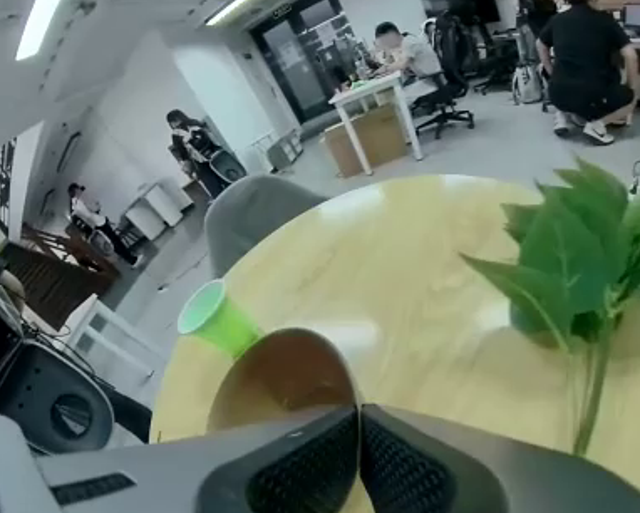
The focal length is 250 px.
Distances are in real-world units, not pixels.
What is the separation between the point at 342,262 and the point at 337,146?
231.2 centimetres

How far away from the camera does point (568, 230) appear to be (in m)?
0.110

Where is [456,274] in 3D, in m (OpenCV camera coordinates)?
(0.135, 0.016, 0.226)

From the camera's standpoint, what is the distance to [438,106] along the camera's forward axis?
231.1cm

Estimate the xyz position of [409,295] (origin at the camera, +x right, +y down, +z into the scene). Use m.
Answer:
(0.089, 0.039, 0.239)

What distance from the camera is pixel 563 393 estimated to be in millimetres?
107

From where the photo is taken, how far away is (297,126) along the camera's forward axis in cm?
528.9

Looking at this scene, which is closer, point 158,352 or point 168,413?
point 168,413

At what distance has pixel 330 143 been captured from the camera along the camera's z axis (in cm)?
236.2

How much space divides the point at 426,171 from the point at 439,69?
42.89 inches

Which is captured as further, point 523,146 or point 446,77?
point 446,77

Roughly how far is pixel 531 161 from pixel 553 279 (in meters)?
2.015

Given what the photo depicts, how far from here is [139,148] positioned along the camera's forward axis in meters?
3.661

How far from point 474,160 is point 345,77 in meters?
1.546

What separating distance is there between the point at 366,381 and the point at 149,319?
3.185 m

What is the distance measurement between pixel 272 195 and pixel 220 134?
3292 millimetres

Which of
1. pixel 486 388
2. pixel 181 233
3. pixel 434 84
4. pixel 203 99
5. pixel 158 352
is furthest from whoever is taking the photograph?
pixel 181 233

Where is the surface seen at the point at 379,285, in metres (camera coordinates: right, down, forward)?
(0.065, 0.032, 0.268)

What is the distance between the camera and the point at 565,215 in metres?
0.110

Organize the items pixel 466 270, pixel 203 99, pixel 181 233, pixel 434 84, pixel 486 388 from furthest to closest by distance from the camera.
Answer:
1. pixel 181 233
2. pixel 203 99
3. pixel 434 84
4. pixel 466 270
5. pixel 486 388

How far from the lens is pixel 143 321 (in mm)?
2698

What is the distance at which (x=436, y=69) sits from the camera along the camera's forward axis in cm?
193.1

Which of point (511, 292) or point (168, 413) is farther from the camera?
point (168, 413)
